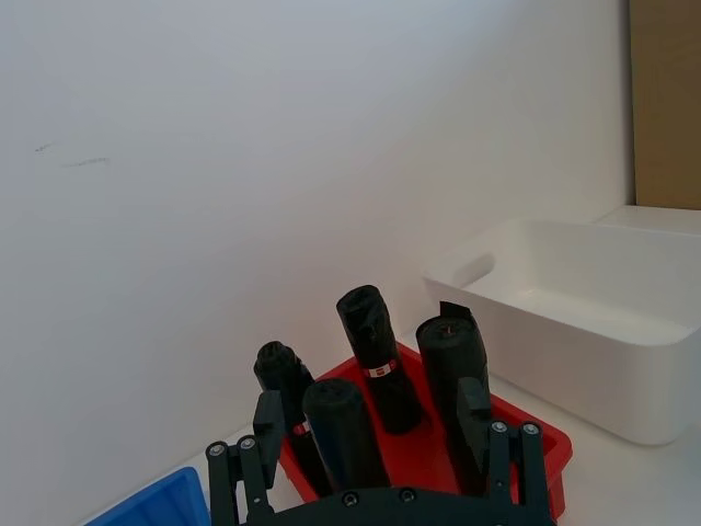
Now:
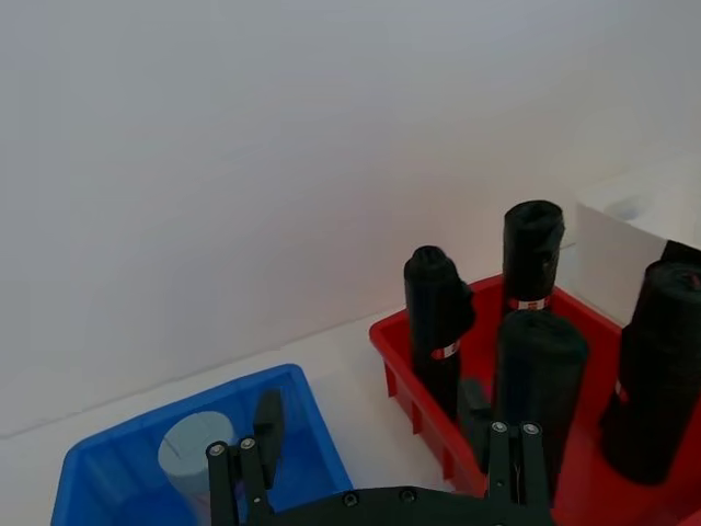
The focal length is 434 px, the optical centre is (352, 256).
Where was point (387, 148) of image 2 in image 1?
[254, 264]
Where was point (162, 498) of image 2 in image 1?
out of view
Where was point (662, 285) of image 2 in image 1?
[425, 339]
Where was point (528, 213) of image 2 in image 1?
[354, 298]
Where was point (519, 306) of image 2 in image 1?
[370, 373]
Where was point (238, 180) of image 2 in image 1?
[126, 315]
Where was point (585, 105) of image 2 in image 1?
[419, 196]
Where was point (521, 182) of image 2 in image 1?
[385, 265]
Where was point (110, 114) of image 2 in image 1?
[2, 286]
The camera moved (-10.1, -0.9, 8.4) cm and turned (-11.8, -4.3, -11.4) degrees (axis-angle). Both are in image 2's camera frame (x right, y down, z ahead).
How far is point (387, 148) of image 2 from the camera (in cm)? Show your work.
In image 1: (254, 264)
Lens distortion: small
With the camera's turn undone = (254, 264) rotated by (11.8, 4.3, 11.4) degrees = (295, 158)
Disparity in x = 295 − 387 = -92 px
Pixels from centre = 295 − 352 = -57 px
Depth = (focal length × move right − pixels from centre × move ahead) / disparity = (434 × (-10.1) − (-57) × 8.4) / (-92) = (-4383.4 − (-478.8)) / (-92) = -3904.6 / (-92) = 42.4 cm
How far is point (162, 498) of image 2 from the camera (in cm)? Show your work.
In image 1: out of view, so can't triangulate
Depth ≈ 33.9 cm
